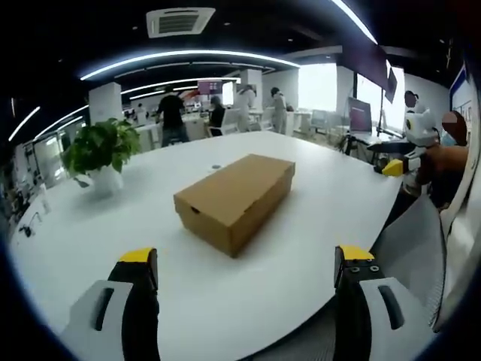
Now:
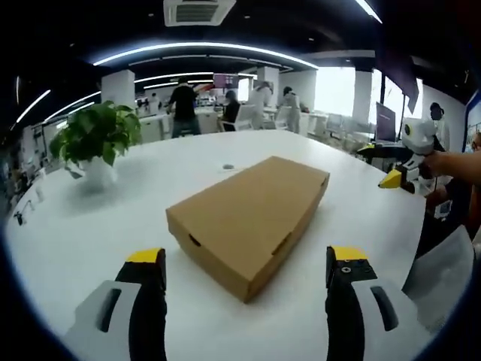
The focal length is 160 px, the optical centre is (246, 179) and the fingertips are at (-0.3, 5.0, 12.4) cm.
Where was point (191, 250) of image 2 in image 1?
[191, 223]
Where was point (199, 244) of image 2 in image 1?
[198, 211]
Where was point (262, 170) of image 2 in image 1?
[241, 164]
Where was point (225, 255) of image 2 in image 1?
[214, 214]
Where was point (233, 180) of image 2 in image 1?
[219, 173]
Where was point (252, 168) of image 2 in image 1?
[233, 163]
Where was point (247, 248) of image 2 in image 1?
[228, 209]
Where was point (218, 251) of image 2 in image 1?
[209, 213]
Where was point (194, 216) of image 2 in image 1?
[193, 196]
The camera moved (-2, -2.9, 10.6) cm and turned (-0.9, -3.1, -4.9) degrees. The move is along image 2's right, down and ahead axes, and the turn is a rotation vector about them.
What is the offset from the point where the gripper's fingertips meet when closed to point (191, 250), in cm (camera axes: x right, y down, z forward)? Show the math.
Match in image 1: (191, 223)
Lens distortion: too large to triangulate
Estimated depth ≈ 20.1 cm
Right of the camera ≈ -7.8 cm
Down from the camera ≈ 10.2 cm
From the fingertips = (right, down, depth) − fingertips = (-7.8, 10.2, 20.1) − (-0.3, 5.0, 12.4) = (-7.5, 5.2, 7.7) cm
Between the fingers? no
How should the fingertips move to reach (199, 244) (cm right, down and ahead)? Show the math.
Match in image 1: (198, 211)
Lens distortion: too large to triangulate
Estimated depth ≈ 16.4 cm
Right of the camera ≈ -5.3 cm
Down from the camera ≈ 7.3 cm
From the fingertips = (right, down, depth) − fingertips = (-5.3, 7.3, 16.4) − (-0.3, 5.0, 12.4) = (-5.0, 2.3, 4.0) cm
Between the fingers? no
